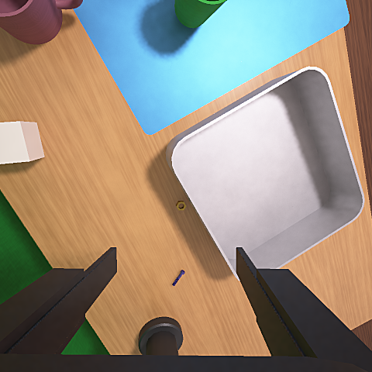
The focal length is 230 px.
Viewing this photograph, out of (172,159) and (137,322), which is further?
(137,322)

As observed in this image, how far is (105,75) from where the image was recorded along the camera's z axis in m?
0.355

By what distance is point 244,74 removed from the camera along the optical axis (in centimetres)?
39.4

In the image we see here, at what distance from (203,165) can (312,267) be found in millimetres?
353

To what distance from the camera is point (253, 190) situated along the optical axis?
0.446 meters

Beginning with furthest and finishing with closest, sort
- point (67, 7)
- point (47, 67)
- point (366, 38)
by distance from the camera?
1. point (366, 38)
2. point (47, 67)
3. point (67, 7)

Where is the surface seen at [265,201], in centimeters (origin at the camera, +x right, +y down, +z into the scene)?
(15.7, 3.0, 45.7)

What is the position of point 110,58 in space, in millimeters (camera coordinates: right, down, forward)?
(-113, -192, 351)

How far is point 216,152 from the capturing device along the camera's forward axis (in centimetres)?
41.4

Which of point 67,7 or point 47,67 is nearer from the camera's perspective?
point 67,7

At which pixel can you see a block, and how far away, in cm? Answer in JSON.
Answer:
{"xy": [9, 142], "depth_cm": 30.5}

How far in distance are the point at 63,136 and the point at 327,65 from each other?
473mm

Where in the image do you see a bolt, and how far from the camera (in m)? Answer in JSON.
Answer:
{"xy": [178, 277], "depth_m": 0.454}

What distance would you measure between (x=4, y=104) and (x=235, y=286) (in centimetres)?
51.9

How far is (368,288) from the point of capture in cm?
57.6

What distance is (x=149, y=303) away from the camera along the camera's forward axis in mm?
462

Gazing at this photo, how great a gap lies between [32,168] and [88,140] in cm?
9.4

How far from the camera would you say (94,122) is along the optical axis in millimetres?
367

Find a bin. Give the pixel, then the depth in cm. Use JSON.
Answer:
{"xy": [270, 170], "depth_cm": 44.4}

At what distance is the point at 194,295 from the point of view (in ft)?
1.572

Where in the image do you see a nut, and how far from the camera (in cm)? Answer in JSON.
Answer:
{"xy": [182, 207], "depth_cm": 42.3}
